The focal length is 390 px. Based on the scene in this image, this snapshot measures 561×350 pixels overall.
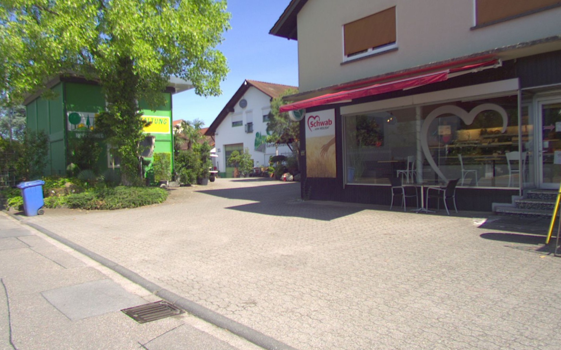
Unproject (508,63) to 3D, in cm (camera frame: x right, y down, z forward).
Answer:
(522, -251, 948)

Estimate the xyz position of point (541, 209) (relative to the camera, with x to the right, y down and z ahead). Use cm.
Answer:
(544, 71, 872)

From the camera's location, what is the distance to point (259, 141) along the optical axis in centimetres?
4016

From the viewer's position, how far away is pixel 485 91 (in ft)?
32.2

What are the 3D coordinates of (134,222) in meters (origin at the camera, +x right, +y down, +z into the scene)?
(-3.53, 1.13, 9.20)

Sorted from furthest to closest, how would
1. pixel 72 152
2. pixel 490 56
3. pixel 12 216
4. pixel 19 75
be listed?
pixel 72 152
pixel 19 75
pixel 12 216
pixel 490 56

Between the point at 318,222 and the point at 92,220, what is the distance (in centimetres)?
567

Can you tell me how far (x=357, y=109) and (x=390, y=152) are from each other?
2891mm

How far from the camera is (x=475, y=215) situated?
8.54 meters

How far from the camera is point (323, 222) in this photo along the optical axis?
8628 mm

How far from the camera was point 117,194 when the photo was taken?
13.4 meters

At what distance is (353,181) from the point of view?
12818 mm

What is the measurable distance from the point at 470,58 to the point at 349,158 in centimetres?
486

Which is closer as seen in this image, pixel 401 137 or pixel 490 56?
pixel 490 56

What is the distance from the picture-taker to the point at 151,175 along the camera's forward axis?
21.8 m

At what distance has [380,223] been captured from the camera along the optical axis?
26.7 ft

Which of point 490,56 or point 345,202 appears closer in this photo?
point 490,56

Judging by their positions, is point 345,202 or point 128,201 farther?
point 128,201

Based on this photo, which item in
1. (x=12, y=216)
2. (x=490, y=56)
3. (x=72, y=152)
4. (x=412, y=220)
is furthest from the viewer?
(x=72, y=152)

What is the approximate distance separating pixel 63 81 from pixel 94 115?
2119mm

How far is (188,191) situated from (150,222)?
27.3 feet

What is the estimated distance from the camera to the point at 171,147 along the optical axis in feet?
74.2

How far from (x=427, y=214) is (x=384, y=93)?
4.18m
